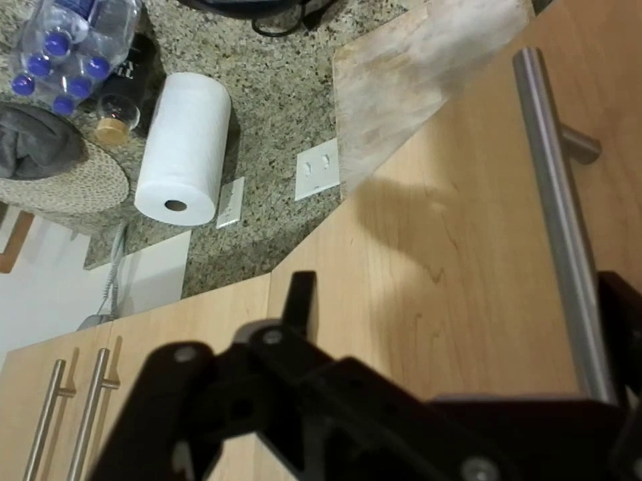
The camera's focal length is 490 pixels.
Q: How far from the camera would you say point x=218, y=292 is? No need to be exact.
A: 56 centimetres.
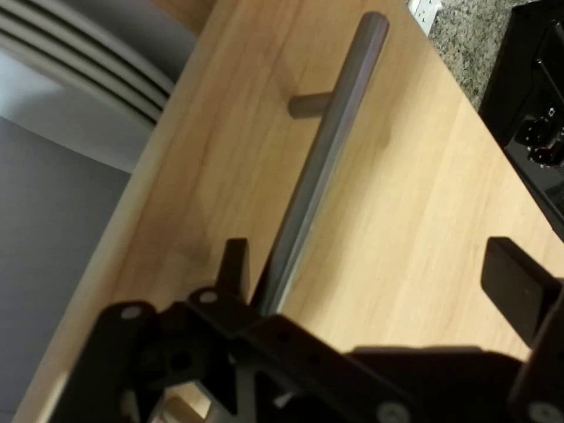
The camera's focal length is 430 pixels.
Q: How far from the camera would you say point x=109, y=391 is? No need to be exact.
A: 8 centimetres.
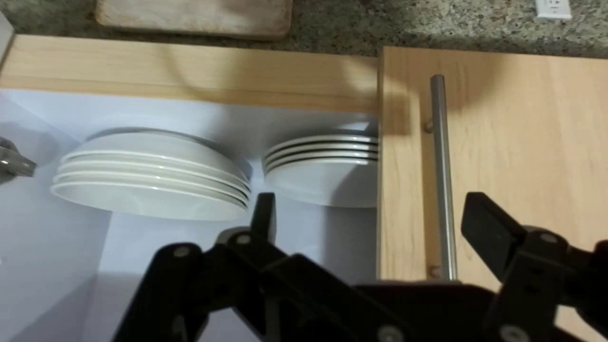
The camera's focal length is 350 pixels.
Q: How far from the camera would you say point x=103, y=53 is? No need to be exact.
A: 34 centimetres.
